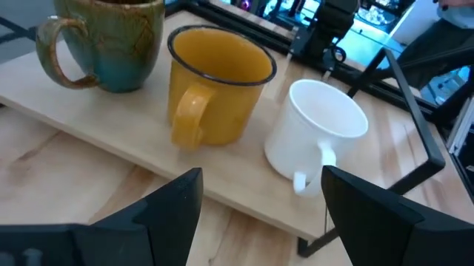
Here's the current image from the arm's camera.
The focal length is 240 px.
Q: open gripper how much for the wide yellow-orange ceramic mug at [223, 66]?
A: 9.6 cm
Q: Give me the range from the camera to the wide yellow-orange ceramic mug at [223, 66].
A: 29.8 cm
